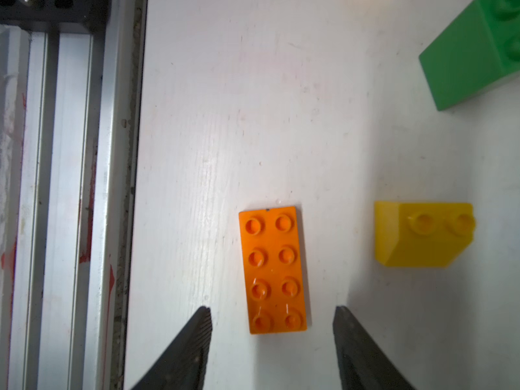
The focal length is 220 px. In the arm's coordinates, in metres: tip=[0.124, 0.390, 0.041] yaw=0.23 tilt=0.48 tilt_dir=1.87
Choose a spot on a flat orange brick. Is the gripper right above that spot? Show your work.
Flat orange brick: pixel (274, 270)
Going straight down, the gripper lands at: (273, 292)
Error right in the image ≈ 0.000 m
Error up in the image ≈ 0.011 m
Image right, in the arm's axes = (cos(yaw), sin(yaw)) = (cos(0.23), sin(0.23)) = (0.974, 0.228)
Image up, in the arm's axes = (-sin(yaw), cos(yaw)) = (-0.228, 0.974)
Move = error right × image right + error up × image up = 0.000 × (0.974, 0.228) + 0.011 × (-0.228, 0.974) = (-0.003, 0.011) m
New position = tip + move = (0.124, 0.390) + (-0.003, 0.011) = (0.121, 0.401) m
Distance to move = √((-0.003)² + 0.011²) = 0.011 m
Lined up (within 0.02 m)? 0.011 < 0.02, so yes
